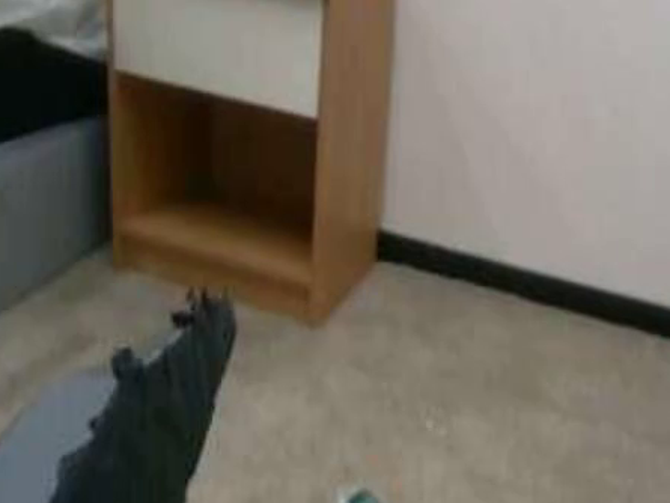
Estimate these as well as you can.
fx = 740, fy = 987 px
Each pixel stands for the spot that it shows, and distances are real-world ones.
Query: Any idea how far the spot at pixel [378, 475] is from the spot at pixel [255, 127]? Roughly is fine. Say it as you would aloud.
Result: Seven hundred fifty-five millimetres.
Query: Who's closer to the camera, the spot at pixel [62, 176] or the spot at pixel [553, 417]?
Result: The spot at pixel [553, 417].
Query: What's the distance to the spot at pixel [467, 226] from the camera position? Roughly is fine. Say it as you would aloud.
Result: One thousand four hundred eighty-nine millimetres.
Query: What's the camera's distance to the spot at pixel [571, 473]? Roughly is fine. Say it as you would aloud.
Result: Nine hundred eighty-eight millimetres.
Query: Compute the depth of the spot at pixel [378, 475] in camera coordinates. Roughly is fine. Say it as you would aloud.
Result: Nine hundred sixty-nine millimetres.
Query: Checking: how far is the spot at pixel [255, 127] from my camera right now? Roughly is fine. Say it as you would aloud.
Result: One thousand five hundred sixty-seven millimetres.
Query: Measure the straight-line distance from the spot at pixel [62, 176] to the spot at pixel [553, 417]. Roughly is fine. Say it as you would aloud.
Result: Eight hundred seventy-eight millimetres.
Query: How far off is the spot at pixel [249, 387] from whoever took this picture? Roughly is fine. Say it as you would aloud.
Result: One thousand one hundred twenty-five millimetres.
